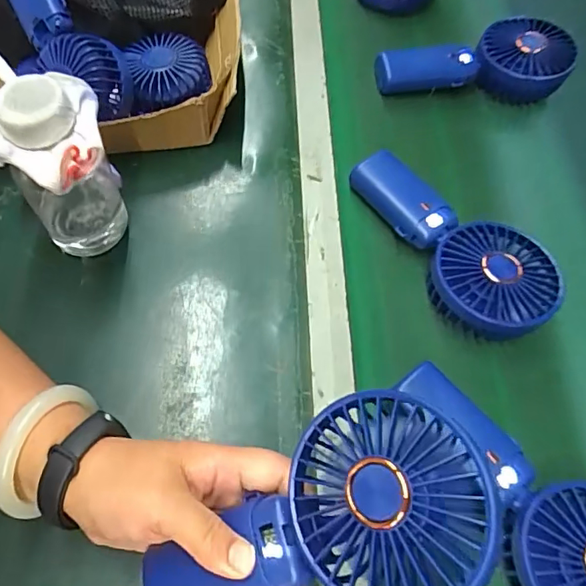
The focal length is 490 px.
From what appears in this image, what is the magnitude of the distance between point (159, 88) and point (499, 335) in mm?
335

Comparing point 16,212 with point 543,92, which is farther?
point 543,92

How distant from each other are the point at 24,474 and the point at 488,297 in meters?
0.325

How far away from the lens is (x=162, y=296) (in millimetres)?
383

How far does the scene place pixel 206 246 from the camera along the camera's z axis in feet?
1.308

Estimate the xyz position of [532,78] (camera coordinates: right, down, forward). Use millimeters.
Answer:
(221, -206, 483)

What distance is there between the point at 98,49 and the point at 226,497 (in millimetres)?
338

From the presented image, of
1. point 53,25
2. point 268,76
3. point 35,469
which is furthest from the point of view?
point 268,76

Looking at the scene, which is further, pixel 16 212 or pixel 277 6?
pixel 277 6

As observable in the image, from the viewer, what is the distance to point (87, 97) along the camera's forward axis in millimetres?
289

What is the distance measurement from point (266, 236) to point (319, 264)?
0.049m

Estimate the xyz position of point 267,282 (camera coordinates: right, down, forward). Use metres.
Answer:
(-0.023, -0.011, 0.390)

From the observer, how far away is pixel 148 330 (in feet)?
1.223

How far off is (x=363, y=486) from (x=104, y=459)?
0.134m

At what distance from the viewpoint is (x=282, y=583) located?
0.795 feet

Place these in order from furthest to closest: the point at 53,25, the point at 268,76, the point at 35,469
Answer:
the point at 268,76 → the point at 53,25 → the point at 35,469

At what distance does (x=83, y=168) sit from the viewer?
27.8 centimetres

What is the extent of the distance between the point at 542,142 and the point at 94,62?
0.442 m

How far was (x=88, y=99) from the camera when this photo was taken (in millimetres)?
289

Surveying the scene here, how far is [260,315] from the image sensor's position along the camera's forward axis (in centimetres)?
37.8

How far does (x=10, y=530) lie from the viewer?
29.4 cm

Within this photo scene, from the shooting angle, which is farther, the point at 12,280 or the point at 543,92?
the point at 543,92

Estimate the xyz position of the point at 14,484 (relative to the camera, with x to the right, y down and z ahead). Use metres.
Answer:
(-0.157, 0.106, 0.264)
